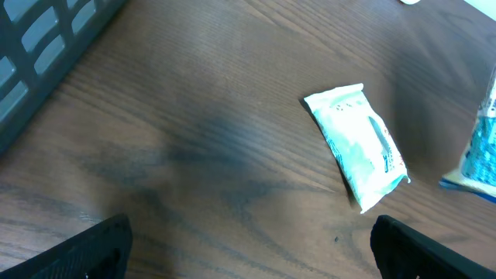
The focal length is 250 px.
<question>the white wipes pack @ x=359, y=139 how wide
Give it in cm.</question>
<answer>Best guess: 6.0 centimeters.</answer>
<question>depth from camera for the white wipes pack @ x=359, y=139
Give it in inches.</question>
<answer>The depth is 9.6 inches.</answer>
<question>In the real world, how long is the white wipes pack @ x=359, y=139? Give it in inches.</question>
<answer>I make the white wipes pack @ x=359, y=139 about 4.7 inches.</answer>
